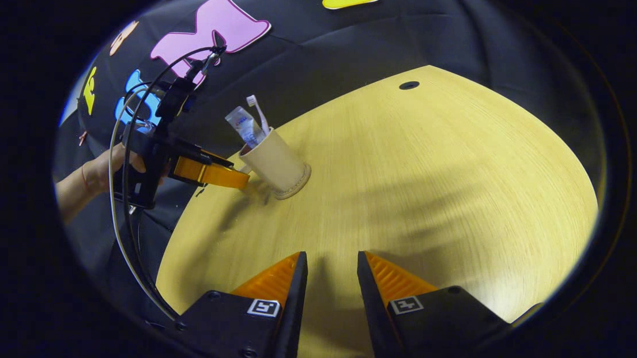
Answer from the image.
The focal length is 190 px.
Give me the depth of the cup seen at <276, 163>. 27.7 centimetres
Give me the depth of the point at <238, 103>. 49.6 centimetres
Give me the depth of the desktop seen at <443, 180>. 16.8 centimetres
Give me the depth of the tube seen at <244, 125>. 25.4 centimetres
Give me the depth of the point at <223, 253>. 29.5 centimetres
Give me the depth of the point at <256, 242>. 26.8 centimetres
